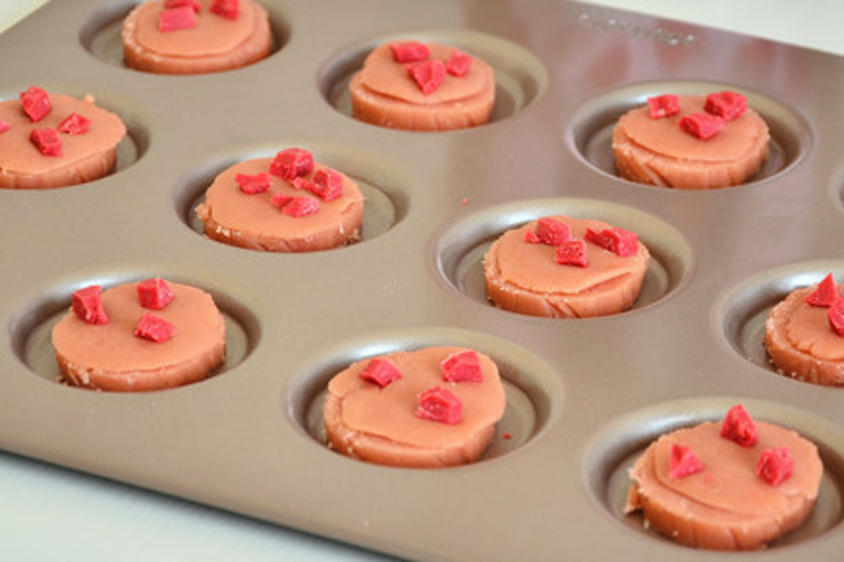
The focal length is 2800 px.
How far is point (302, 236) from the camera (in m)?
0.816
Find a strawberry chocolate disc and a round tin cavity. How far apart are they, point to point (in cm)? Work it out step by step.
Strawberry chocolate disc: pixel (727, 483), depth ≈ 70.3 cm
Round tin cavity: pixel (508, 358), depth ≈ 76.3 cm
Offset across the image ≈ 6.2 cm
Depth offset = 76.3 - 70.3 = 6.0 cm
Total distance = √(offset across the image² + depth offset²) = √(6.2² + 6.0²) = 8.6 cm
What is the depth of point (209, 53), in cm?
91.6
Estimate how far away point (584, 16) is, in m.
0.952
